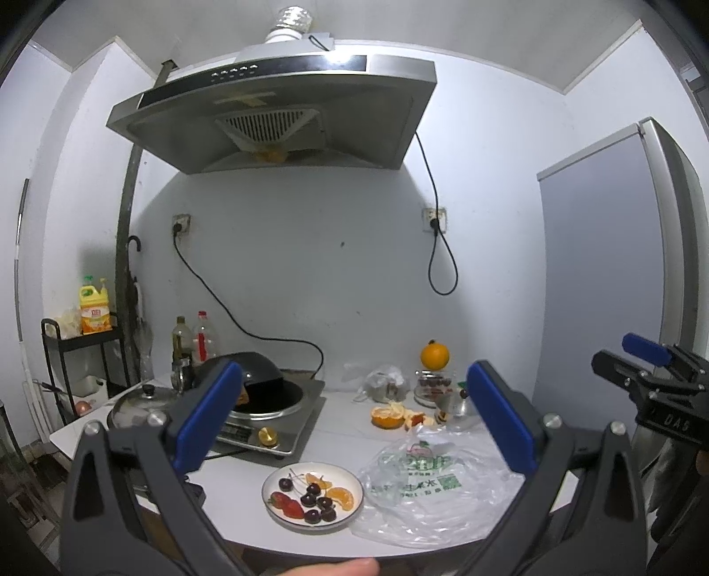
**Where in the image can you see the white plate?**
column 346, row 476

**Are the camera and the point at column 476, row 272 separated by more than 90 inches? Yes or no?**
No

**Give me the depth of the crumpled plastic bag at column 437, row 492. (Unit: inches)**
15.9

